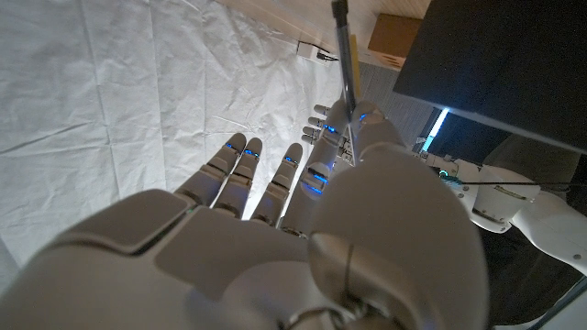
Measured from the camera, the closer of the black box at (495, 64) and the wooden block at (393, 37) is the black box.
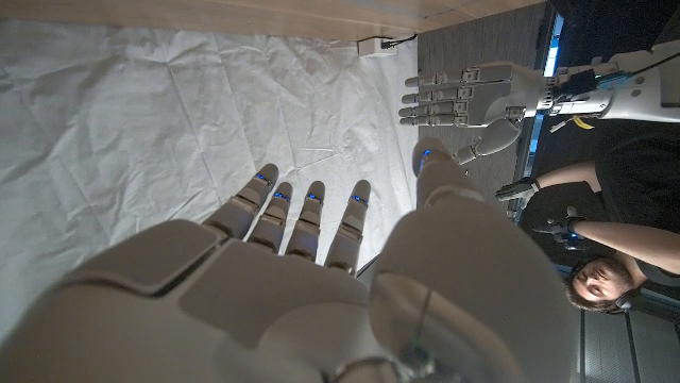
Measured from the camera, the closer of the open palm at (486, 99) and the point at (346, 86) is the open palm at (486, 99).
